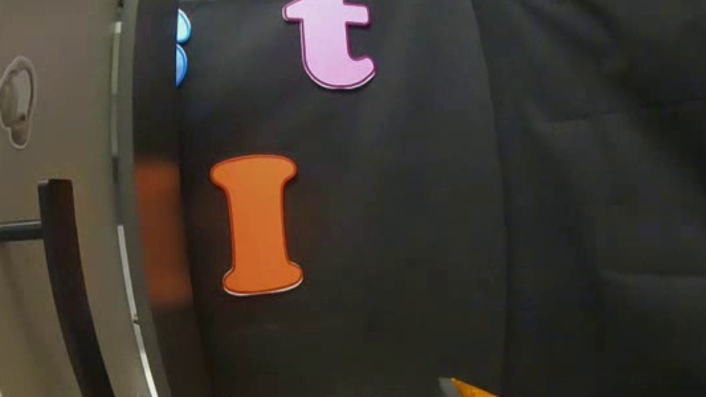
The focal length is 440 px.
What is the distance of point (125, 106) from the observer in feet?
0.92

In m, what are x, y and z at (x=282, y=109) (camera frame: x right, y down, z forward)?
(-0.122, -0.180, 0.726)

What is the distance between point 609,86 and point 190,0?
825 mm

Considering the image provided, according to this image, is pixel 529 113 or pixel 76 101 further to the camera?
pixel 529 113

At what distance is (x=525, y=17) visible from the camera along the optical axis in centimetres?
85.3

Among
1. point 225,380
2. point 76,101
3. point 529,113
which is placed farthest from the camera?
point 529,113

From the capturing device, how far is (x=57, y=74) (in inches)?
7.17

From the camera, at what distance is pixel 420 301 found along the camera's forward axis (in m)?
0.79

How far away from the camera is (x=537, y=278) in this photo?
857 mm

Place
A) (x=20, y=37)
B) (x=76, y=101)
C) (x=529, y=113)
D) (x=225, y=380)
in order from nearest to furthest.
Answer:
1. (x=20, y=37)
2. (x=76, y=101)
3. (x=225, y=380)
4. (x=529, y=113)

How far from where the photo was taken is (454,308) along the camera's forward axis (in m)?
0.81

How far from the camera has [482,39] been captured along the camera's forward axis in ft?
3.05

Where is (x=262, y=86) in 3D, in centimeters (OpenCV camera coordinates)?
(-15.6, -22.7, 71.6)

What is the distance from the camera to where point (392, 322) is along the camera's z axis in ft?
2.53

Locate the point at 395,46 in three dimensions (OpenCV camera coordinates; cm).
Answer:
(8.6, -33.8, 78.1)

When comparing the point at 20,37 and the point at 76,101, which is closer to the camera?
the point at 20,37

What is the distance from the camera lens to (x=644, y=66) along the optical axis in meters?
0.60

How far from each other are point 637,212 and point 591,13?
0.45m

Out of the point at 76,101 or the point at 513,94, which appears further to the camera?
the point at 513,94

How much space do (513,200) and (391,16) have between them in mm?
513

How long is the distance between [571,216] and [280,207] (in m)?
0.59

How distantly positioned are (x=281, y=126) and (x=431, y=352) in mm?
575

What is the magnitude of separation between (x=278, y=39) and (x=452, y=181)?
451 mm
